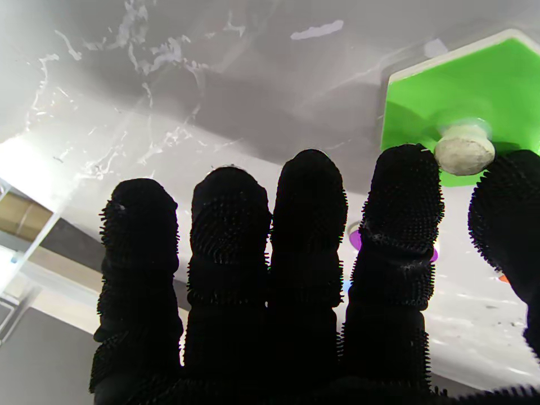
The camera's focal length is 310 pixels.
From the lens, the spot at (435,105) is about 7.5 cm away.
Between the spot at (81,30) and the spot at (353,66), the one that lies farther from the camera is the spot at (81,30).
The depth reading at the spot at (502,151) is 7.7 cm.
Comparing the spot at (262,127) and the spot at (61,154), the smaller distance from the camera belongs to the spot at (262,127).
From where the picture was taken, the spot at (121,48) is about 10.4 cm away.
